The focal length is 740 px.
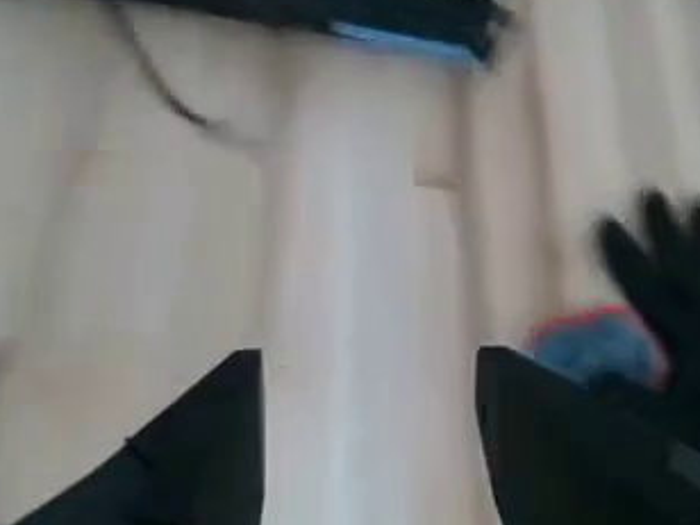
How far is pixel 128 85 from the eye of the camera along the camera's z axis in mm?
411

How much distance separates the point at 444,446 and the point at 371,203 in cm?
13.7

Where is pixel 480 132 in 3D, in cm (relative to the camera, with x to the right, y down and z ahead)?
(7.8, -7.8, 44.6)

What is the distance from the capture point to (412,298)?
1.296 feet

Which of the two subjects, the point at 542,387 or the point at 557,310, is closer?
the point at 542,387

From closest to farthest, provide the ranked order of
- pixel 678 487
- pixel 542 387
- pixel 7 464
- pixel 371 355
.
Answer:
pixel 678 487 → pixel 542 387 → pixel 7 464 → pixel 371 355

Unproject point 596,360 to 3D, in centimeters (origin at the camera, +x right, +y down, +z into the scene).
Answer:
(12.0, 4.8, 36.4)

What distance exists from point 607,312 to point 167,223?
0.759 feet

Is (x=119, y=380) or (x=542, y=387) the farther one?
(x=119, y=380)

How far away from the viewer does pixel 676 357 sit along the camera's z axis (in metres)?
0.38

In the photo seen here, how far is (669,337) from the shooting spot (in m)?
0.39

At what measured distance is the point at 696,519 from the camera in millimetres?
62

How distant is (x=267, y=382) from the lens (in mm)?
361

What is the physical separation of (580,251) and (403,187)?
10.8cm

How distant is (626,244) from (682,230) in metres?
0.04

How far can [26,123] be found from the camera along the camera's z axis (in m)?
0.39

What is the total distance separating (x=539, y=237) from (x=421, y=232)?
0.07m

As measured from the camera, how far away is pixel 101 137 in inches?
15.54

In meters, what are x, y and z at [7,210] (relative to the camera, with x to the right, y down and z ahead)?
(-0.176, -0.027, 0.368)

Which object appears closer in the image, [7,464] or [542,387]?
[542,387]

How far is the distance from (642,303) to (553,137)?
115mm

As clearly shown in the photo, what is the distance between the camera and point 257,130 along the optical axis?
0.42 meters

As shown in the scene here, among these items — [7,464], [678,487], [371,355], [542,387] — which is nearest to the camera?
[678,487]
